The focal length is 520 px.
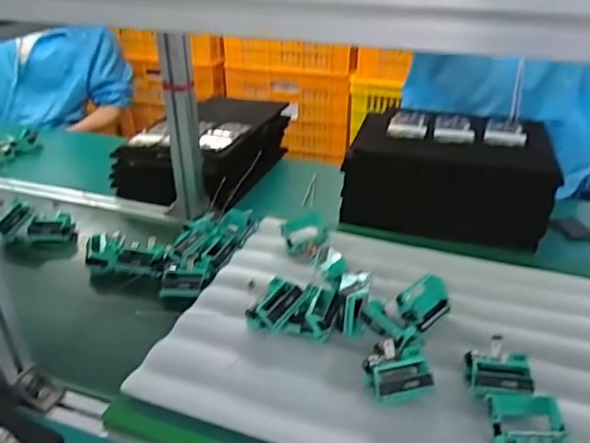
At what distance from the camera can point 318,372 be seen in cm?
63.4

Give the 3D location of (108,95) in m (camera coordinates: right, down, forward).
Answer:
(-0.628, -0.426, 1.763)

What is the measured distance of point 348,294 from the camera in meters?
0.669

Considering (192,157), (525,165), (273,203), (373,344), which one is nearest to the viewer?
(373,344)

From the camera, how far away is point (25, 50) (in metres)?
1.537

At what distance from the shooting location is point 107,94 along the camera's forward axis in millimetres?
1761

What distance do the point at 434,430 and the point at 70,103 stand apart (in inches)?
59.93

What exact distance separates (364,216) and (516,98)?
39.7cm

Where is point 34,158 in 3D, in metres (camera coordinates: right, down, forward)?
(-0.650, -0.157, 1.304)

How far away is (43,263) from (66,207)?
0.358 ft

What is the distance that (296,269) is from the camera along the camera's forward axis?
2.690ft

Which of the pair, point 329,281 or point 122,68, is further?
point 122,68

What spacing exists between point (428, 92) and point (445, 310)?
0.579 metres

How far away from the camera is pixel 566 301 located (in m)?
0.760

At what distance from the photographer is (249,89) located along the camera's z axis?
72.80 inches

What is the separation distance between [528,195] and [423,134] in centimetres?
21.2

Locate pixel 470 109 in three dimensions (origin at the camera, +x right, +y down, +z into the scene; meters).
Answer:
(0.364, -0.231, 1.079)

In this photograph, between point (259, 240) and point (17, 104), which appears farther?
point (17, 104)

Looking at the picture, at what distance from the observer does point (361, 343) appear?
2.215 ft

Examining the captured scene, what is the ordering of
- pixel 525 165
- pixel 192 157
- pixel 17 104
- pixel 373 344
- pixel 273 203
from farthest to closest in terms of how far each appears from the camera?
pixel 17 104 → pixel 273 203 → pixel 192 157 → pixel 525 165 → pixel 373 344

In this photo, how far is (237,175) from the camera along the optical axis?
1051 mm

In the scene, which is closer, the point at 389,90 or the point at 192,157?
the point at 192,157

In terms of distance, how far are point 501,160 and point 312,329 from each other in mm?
444
